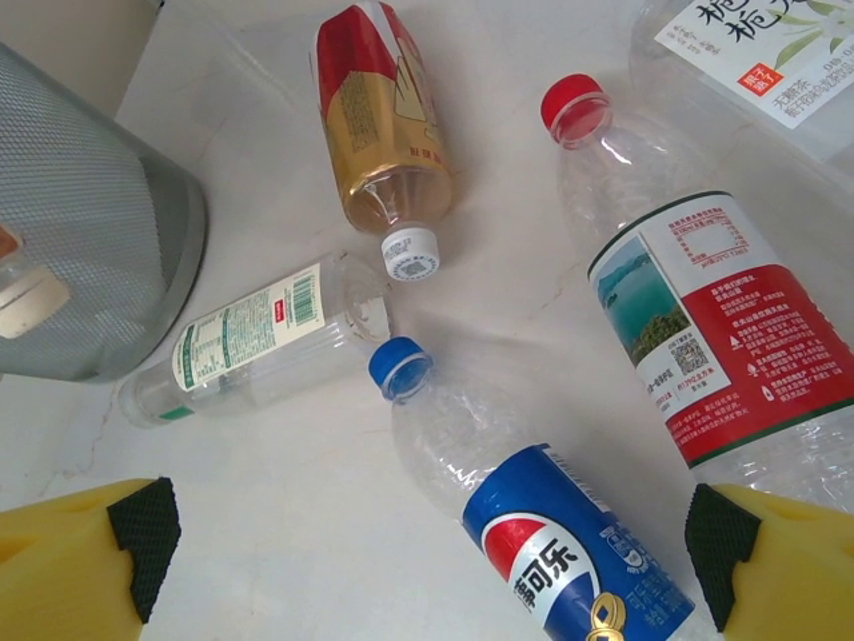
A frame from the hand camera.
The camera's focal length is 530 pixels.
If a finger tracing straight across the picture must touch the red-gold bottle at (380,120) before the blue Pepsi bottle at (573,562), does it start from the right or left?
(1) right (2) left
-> 2
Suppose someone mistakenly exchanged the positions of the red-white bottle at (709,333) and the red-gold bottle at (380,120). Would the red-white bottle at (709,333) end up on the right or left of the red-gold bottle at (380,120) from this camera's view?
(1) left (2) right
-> 1
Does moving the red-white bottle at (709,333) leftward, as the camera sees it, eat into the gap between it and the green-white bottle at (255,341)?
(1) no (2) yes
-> 2
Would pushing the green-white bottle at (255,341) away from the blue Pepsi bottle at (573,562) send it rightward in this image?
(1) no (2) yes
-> 1
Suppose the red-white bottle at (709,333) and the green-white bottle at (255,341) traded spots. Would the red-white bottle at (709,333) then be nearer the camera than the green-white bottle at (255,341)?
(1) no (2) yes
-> 1
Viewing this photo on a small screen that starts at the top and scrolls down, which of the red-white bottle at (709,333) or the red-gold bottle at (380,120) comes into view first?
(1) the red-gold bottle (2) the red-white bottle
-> 1
